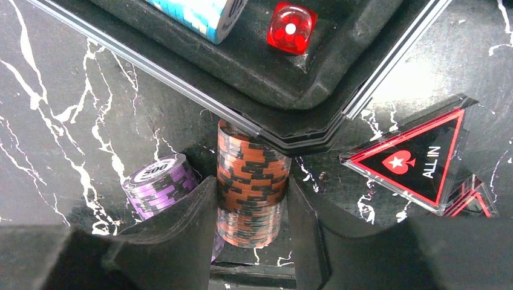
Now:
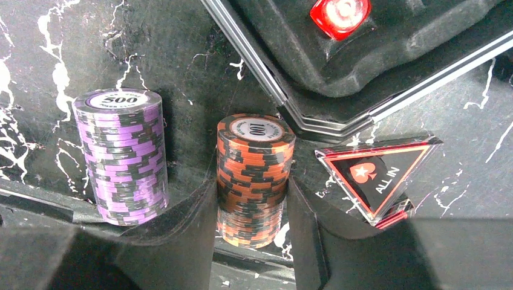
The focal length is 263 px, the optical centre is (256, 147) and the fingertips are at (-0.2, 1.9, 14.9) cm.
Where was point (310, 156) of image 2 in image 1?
[337, 163]
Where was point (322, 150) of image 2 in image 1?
[346, 154]
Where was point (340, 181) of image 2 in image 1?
[379, 178]
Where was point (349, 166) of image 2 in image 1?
[381, 160]
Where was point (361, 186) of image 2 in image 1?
[405, 177]
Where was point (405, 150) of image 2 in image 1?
[435, 124]
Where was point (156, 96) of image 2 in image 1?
[181, 157]
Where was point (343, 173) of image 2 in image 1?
[377, 170]
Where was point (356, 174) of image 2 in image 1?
[393, 166]
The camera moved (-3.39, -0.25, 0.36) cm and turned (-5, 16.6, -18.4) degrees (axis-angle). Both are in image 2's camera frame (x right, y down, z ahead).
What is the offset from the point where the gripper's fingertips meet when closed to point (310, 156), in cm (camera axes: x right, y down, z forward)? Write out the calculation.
Same point in image 1: (337, 163)
Lens distortion: small
With the camera's turn undone = (337, 163) rotated by (5, -16.6, 18.4) degrees = (254, 152)
Parallax in x = 254 - 310 = -56 px
Pixels from centre = 254 - 256 = -2 px
Depth = (focal length * move right - pixels from centre * move ahead) / parallax = (263 * (-3.39) - (-2) * 0.36) / (-56) = (-891.57 - (-0.72)) / (-56) = -890.85 / (-56) = 15.9 cm
Right of the camera = (x - centre x) * depth / focal length = (310 - 256) * 15.9 / 263 = 3.3 cm
Down from the camera = (y - centre y) * depth / focal length = (156 - 147) * 15.9 / 263 = 0.5 cm
Offset = (right, down, depth) - fingertips = (3.3, 0.5, 15.9) - (-0.2, 1.9, 14.9) = (3.5, -1.4, 1.0) cm
Is that point where the fingertips would close? no
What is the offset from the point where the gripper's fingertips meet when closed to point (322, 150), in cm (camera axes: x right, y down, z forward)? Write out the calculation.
Same point in image 1: (346, 154)
Lens distortion: small
With the camera's turn undone = (346, 154) rotated by (5, -16.6, 18.4) degrees = (265, 146)
Parallax in x = 265 - 322 = -57 px
Pixels from centre = 265 - 256 = 9 px
Depth = (focal length * move right - pixels from centre * move ahead) / parallax = (263 * (-3.39) - 9 * 0.36) / (-57) = (-891.57 - 3.24) / (-57) = -894.81 / (-57) = 15.7 cm
Right of the camera = (x - centre x) * depth / focal length = (322 - 256) * 15.7 / 263 = 3.9 cm
Down from the camera = (y - centre y) * depth / focal length = (150 - 147) * 15.7 / 263 = 0.2 cm
Offset = (right, down, depth) - fingertips = (3.9, 0.2, 15.7) - (-0.2, 1.9, 14.9) = (4.1, -1.7, 0.8) cm
Is that point where the fingertips would close? no
